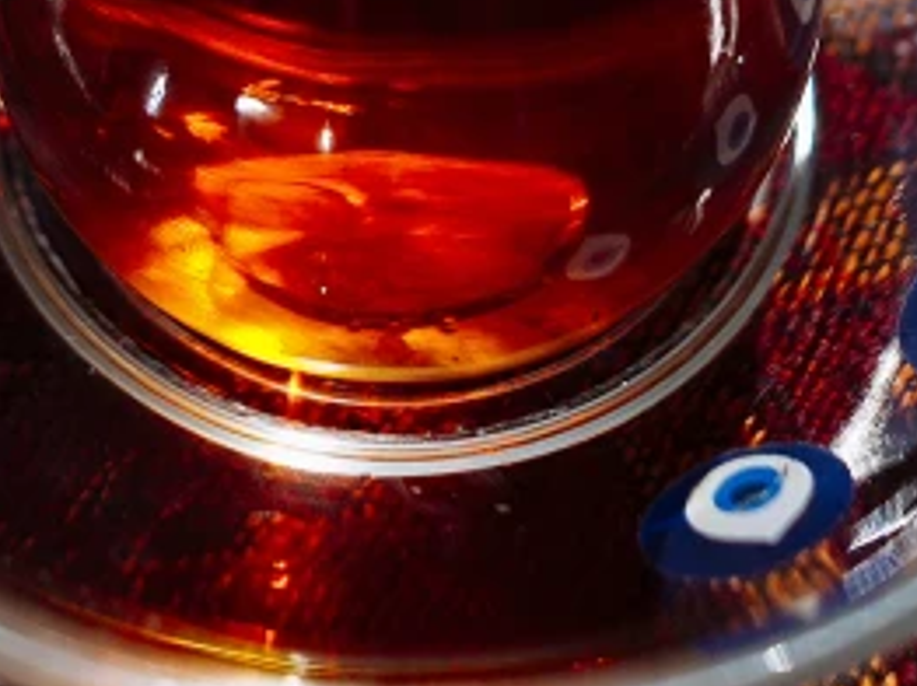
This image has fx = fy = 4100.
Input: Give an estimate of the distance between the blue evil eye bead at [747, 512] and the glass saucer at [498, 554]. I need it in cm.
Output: That's roughly 1.5 cm.
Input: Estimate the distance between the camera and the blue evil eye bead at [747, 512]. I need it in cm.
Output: Maybe 22.4 cm.
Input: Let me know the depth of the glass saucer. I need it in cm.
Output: 23.0 cm.
